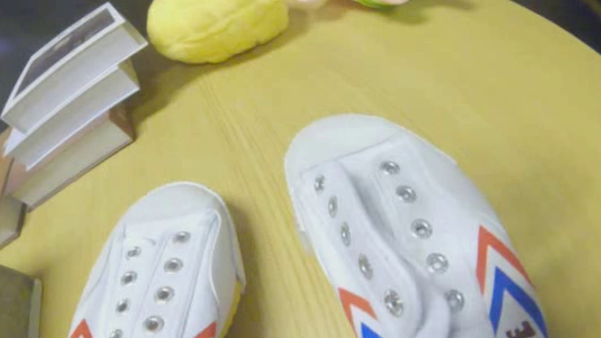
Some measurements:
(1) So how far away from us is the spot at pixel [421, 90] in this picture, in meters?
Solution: 0.288 m
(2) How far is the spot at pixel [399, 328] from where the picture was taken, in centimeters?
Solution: 12.3 cm
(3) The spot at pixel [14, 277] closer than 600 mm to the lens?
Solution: yes
